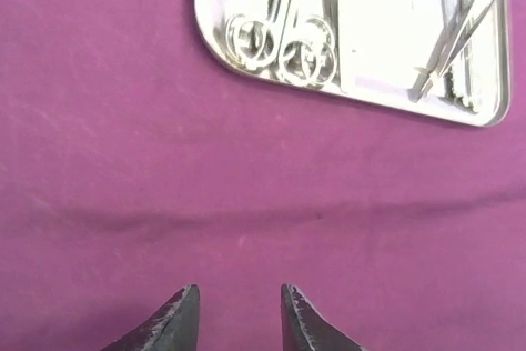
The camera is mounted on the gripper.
the tray at (380, 11) side relative to gripper (left/right) ... Right
TCP lateral offset to the cloth at (93, 169) ... Left 7cm
jaw tips to the tray at (380, 11) forward along the gripper's axis ... 21cm
